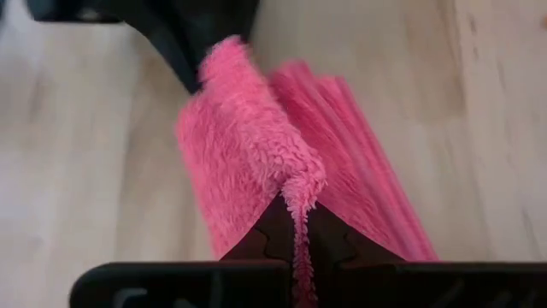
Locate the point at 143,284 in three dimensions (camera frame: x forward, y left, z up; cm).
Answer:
(3.6, 1.7, -1.7)

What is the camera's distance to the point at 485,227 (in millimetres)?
112

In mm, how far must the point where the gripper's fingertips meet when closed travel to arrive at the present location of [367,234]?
32

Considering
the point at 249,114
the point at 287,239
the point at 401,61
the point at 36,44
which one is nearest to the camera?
the point at 287,239

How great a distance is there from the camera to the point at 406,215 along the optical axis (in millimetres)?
116

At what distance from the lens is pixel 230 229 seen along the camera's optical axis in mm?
121

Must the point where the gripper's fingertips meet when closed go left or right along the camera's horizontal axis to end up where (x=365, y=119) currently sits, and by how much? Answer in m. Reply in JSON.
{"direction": "right", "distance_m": 0.034}

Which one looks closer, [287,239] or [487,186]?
[287,239]

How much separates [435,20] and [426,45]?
0.015 metres

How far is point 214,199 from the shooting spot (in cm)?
12.7

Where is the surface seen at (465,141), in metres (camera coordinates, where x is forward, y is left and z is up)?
(0.122, -0.085, 0.006)

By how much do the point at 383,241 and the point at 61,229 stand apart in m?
0.181

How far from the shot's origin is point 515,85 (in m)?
0.122

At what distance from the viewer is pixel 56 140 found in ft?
0.610

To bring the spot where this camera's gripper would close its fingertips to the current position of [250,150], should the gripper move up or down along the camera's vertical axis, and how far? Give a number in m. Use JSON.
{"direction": "up", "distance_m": 0.020}

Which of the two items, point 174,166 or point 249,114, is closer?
point 249,114

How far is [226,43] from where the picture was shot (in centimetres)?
12.7

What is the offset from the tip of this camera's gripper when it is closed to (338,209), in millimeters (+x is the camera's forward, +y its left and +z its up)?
(8, -17, -4)

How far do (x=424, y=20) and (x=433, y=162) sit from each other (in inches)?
2.91

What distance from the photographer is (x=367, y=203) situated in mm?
117

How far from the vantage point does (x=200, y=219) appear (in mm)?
145

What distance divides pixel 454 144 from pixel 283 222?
93mm

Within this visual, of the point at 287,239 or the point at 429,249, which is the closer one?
the point at 287,239

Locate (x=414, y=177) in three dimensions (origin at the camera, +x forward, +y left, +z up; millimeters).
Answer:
(123, -63, -10)

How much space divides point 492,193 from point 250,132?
0.338 feet

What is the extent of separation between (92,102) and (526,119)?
24.1cm

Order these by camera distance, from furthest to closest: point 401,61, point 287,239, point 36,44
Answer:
point 36,44
point 401,61
point 287,239
